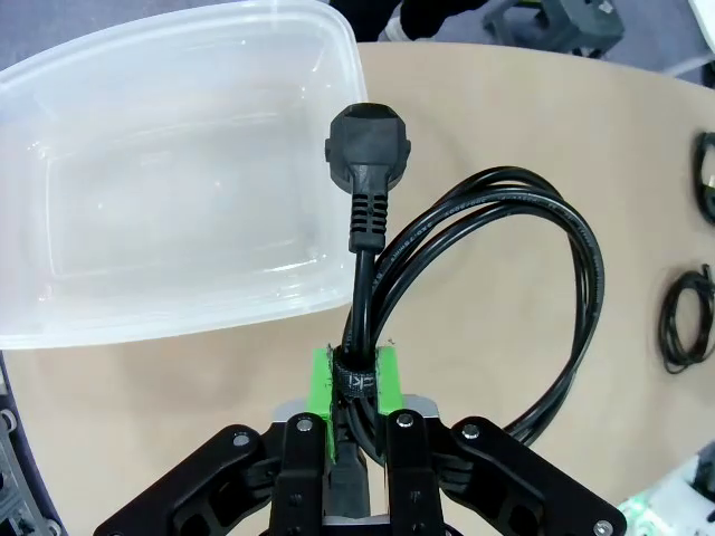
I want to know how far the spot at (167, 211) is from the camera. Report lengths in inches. Roughly 12.5 in from the viewpoint.
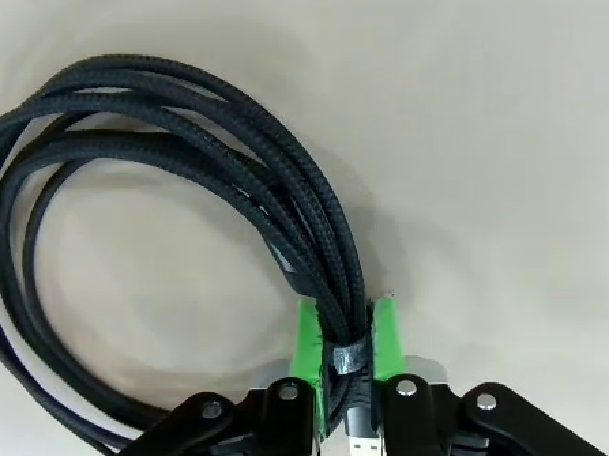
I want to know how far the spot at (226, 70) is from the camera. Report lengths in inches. Roughly 4.9 in from the viewpoint.
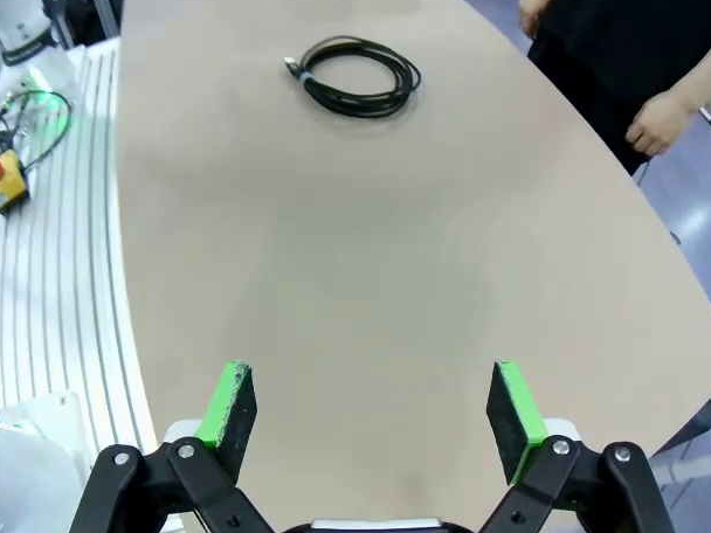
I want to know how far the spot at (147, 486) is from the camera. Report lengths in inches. Roughly 3.3 in from the viewpoint.
